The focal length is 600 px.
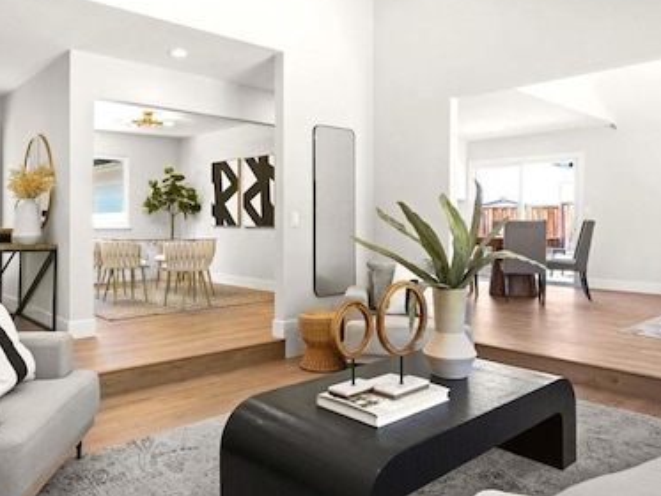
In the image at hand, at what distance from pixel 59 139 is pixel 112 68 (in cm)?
76

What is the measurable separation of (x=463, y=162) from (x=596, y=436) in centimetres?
743

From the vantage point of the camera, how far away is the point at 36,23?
4000 mm

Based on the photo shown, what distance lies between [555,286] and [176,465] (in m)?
7.12

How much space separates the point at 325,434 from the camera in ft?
6.68

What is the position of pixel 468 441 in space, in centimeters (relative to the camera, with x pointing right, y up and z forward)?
(48, -68, 216)

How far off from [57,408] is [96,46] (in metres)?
3.33

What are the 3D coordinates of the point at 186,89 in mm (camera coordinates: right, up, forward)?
(-1389, 1533, 5596)

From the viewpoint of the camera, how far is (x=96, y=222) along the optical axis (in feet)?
29.0

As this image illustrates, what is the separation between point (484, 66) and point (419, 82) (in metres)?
0.63

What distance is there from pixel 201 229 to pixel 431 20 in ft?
17.2

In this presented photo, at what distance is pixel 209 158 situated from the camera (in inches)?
351

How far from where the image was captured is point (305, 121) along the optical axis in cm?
501

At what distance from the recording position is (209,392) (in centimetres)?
396

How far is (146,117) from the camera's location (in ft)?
23.0

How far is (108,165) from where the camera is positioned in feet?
29.5

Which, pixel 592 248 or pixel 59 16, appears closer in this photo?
pixel 59 16

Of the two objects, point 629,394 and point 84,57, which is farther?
point 84,57

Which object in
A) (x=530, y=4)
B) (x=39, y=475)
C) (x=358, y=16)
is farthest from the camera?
(x=358, y=16)

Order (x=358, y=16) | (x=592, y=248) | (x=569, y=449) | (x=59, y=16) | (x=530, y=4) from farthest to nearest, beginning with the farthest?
(x=592, y=248) > (x=358, y=16) > (x=530, y=4) > (x=59, y=16) > (x=569, y=449)

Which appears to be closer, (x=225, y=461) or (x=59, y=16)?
(x=225, y=461)

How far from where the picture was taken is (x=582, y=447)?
305cm

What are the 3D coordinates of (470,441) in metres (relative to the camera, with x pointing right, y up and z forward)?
(0.49, -0.68, 2.17)
